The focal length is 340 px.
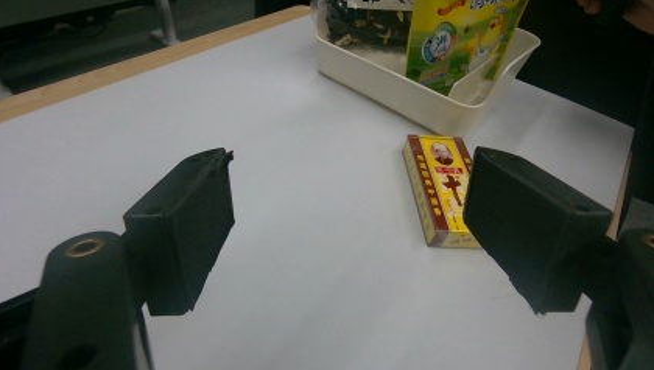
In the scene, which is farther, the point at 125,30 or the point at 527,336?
the point at 125,30

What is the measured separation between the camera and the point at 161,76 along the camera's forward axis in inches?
16.04

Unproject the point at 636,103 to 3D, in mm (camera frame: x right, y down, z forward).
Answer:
(450, -119, 489)

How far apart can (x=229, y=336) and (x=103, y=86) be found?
0.35 metres

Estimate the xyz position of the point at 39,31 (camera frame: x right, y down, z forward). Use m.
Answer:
(-1.425, -0.762, 1.667)

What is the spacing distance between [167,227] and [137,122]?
0.33 m

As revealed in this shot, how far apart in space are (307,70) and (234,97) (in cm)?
11.4

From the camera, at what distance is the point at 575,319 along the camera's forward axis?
251mm

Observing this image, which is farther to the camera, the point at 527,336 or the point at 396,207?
the point at 396,207

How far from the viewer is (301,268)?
25.4cm

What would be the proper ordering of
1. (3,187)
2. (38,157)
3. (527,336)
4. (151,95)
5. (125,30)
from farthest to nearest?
(125,30) → (151,95) → (38,157) → (3,187) → (527,336)

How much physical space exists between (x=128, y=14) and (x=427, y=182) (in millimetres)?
2325

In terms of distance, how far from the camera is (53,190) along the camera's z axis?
0.906 ft

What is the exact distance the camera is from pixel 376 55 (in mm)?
431

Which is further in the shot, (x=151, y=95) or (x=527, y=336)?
(x=151, y=95)

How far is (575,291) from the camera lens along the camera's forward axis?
0.253ft

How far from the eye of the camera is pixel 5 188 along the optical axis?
271 mm

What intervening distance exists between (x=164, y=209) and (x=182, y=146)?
0.28 metres

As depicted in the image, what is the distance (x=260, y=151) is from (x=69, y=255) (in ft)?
0.91

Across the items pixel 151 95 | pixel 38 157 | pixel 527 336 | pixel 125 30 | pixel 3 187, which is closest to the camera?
pixel 527 336

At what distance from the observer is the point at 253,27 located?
1.803 ft

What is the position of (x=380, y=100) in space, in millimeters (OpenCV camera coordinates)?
(64, -101, 404)

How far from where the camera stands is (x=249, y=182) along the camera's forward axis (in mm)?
307
